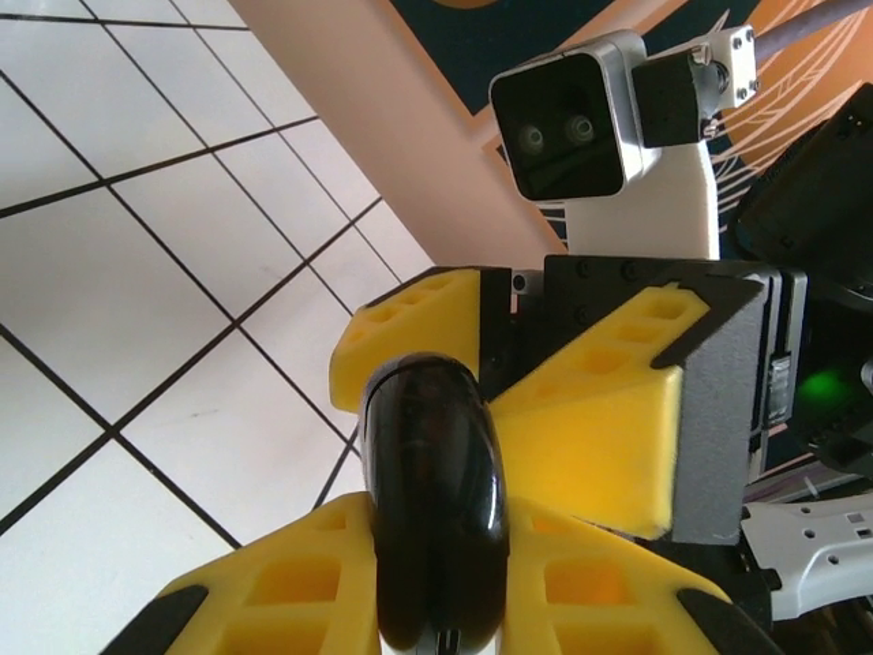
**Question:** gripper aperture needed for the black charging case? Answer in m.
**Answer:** 0.017 m.

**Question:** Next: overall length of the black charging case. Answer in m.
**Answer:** 0.040 m.

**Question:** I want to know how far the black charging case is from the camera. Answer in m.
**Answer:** 0.068 m.

